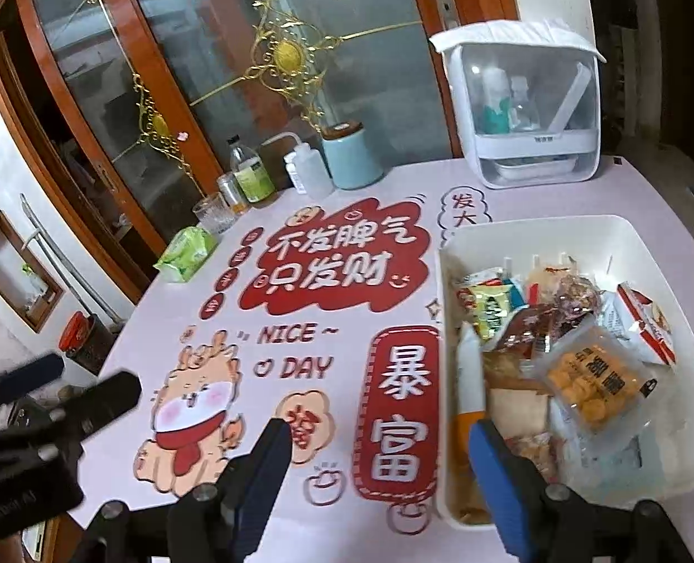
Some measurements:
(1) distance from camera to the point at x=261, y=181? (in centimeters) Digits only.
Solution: 79.1
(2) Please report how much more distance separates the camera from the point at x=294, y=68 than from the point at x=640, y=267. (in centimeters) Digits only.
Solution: 38.1
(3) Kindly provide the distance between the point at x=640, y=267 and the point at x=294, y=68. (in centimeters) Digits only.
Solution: 74.5
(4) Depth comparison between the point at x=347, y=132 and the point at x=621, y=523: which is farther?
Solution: point at x=347, y=132
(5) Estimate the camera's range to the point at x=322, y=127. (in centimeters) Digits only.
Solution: 76.4
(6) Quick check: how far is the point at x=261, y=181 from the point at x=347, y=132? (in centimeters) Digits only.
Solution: 25.4
